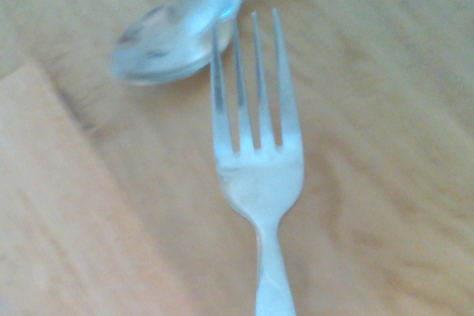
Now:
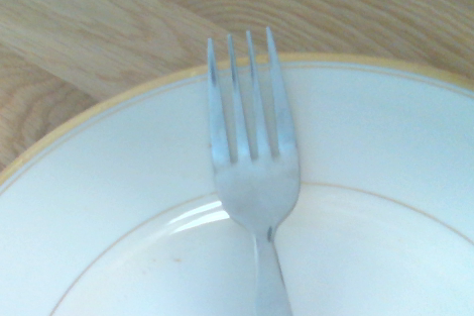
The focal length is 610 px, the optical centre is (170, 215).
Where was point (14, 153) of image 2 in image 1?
out of view
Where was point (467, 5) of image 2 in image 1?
out of view
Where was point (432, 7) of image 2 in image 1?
out of view
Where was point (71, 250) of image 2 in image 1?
out of view
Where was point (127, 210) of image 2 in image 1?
out of view
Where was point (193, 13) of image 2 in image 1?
out of view
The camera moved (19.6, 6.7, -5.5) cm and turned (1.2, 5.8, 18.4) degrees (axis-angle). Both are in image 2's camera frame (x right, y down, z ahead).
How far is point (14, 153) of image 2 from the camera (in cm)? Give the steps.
Same point in image 1: out of view, so can't triangulate
Depth ≈ 24.1 cm
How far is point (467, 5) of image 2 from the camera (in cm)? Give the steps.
Same point in image 1: out of view, so can't triangulate
Depth ≈ 22.9 cm
